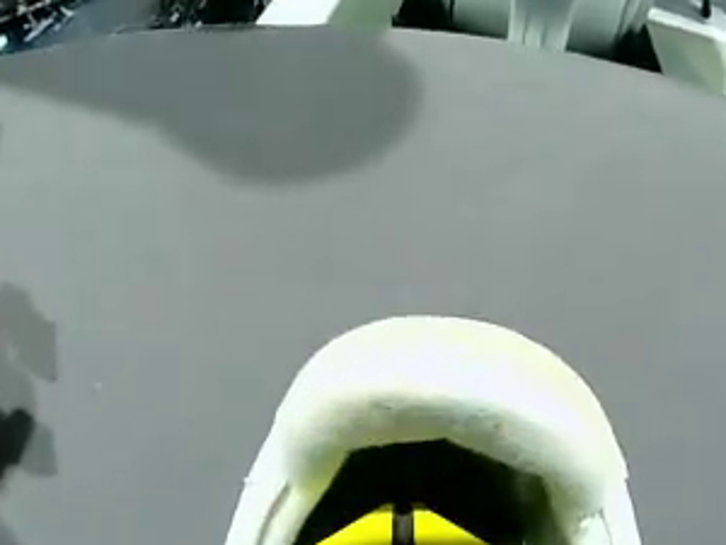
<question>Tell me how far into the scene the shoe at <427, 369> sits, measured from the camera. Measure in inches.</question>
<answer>2.6 in</answer>
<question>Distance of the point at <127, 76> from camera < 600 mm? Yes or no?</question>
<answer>yes</answer>
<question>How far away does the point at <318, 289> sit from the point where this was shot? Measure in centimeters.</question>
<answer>21.0 cm</answer>
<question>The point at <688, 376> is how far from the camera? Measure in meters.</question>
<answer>0.174 m</answer>
